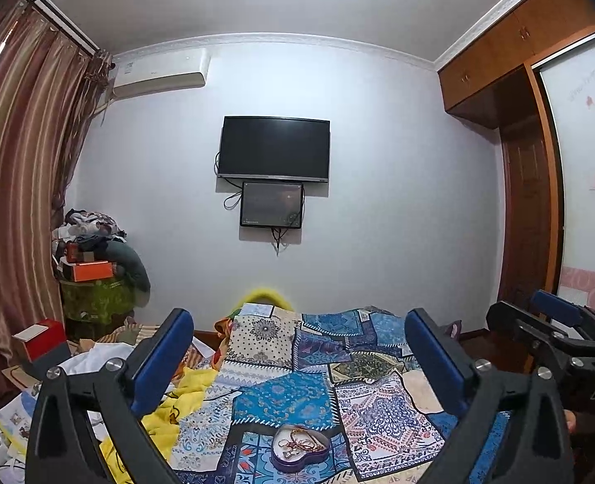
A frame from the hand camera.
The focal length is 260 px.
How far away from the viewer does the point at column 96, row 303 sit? 116.2 cm
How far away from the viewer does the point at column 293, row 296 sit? 174.1 cm
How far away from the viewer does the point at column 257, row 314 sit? 92.7 cm
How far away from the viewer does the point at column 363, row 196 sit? 173.2 cm
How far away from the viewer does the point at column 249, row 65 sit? 160.9 cm
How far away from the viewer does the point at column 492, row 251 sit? 185.7 cm
